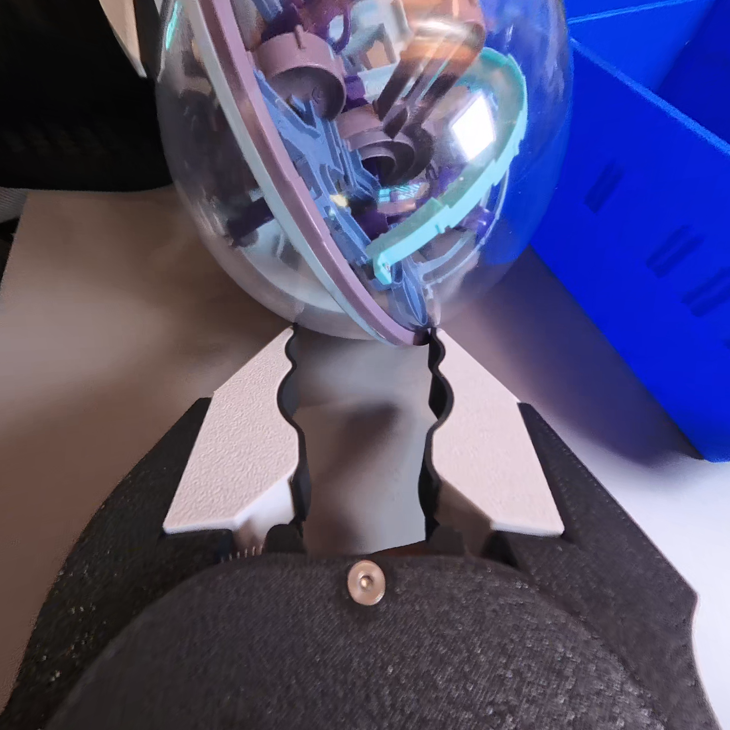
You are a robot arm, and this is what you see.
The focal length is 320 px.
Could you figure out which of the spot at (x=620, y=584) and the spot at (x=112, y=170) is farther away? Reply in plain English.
The spot at (x=112, y=170).
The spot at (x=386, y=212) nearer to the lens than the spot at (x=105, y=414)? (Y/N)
Y
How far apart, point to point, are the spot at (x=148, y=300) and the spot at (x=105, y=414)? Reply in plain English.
That's roughly 7.6 centimeters.
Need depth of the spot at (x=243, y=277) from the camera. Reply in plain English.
Close to 11.2 centimeters.
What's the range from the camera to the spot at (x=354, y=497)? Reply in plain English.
Roughly 15.7 centimeters.
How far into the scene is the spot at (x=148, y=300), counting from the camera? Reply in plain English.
I'd say 21.0 centimeters.
